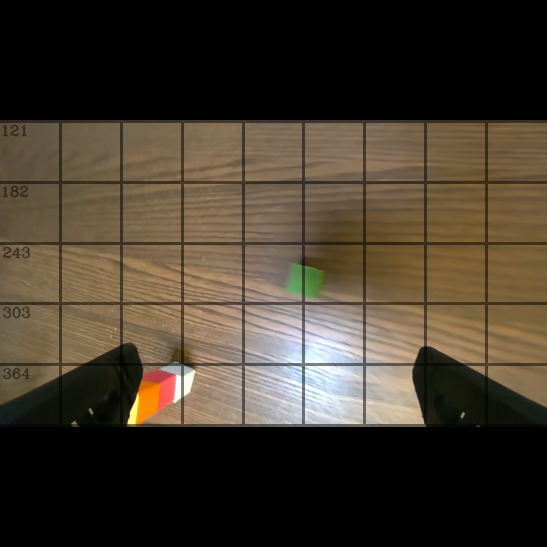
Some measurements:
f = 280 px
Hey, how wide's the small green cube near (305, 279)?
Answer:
3.0 cm
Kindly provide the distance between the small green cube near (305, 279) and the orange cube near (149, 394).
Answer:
16.4 cm
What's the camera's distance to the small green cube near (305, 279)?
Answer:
24.5 cm
